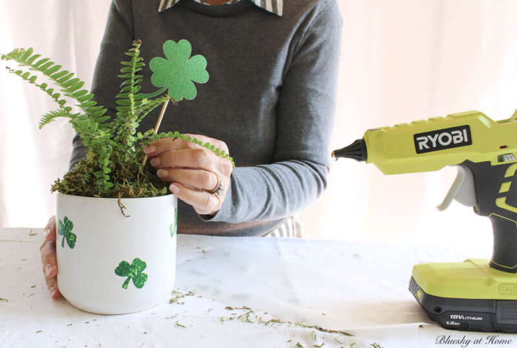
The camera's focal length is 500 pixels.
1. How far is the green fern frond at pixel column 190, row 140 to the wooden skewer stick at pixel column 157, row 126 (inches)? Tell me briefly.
Straight line: 1.7in.
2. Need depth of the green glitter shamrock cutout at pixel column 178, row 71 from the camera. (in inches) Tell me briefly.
About 21.7in from the camera.
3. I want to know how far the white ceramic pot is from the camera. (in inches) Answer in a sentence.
That's 20.8in.
